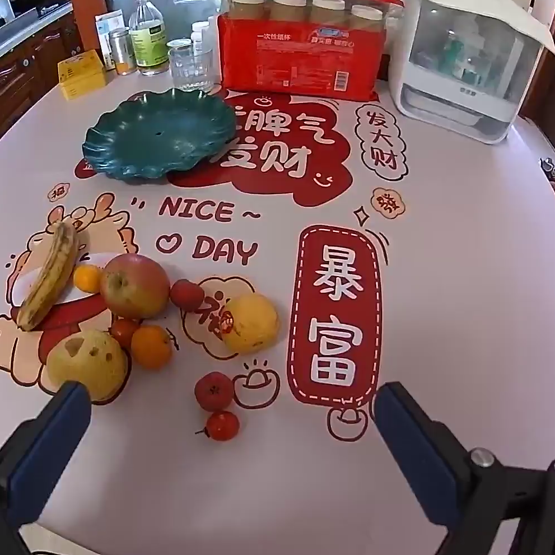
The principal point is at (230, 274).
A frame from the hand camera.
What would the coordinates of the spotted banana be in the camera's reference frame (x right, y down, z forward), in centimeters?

-20.4, -1.1, 34.0

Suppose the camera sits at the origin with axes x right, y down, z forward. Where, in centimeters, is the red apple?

-8.9, 0.2, 30.3

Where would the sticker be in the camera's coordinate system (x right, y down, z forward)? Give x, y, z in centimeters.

-0.5, 3.3, 29.6

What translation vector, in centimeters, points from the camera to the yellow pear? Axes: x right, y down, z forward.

-12.2, 6.6, 26.5

